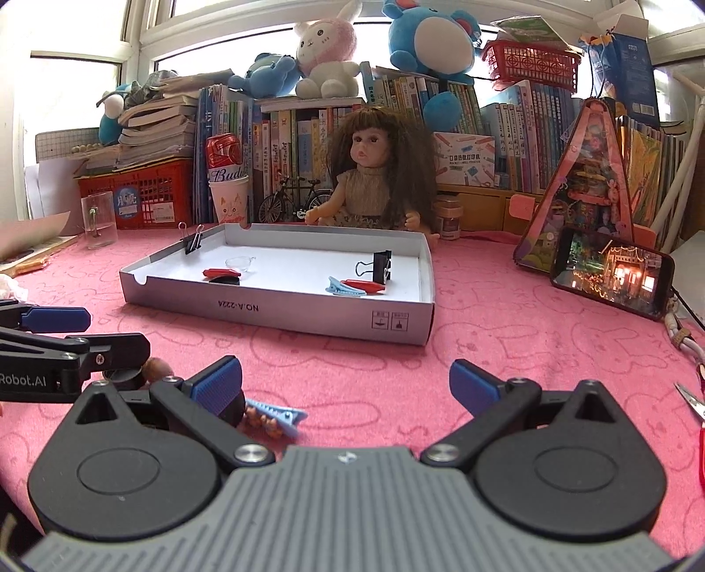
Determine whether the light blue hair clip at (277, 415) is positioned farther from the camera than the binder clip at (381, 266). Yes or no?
No

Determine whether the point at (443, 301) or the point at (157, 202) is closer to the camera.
point at (443, 301)

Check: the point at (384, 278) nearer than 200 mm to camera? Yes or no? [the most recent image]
No

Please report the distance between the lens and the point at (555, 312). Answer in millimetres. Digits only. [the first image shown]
291

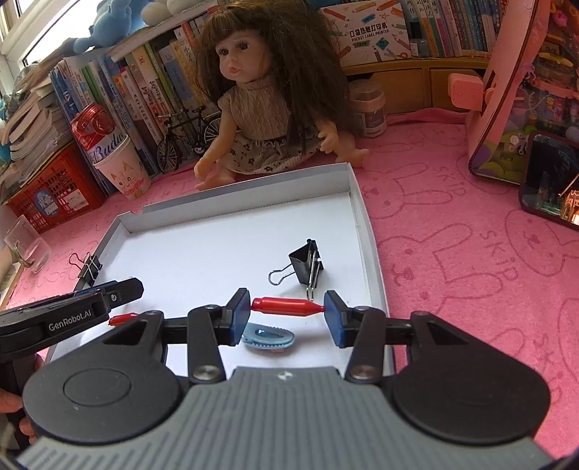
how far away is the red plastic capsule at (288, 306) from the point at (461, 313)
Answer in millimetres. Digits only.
120

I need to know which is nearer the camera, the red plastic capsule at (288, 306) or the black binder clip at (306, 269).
red plastic capsule

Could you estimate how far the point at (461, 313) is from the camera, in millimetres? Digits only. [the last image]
151

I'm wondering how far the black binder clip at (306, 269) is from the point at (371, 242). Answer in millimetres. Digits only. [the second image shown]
49

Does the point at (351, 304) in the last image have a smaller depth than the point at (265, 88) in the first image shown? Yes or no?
Yes

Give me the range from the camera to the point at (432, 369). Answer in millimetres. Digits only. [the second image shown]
52

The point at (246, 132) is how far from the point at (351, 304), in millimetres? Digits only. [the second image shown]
255

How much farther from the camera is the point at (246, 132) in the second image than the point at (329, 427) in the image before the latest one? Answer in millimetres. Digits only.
167

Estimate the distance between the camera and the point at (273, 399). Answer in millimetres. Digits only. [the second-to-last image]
184

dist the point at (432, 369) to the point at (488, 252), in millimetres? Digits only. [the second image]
178

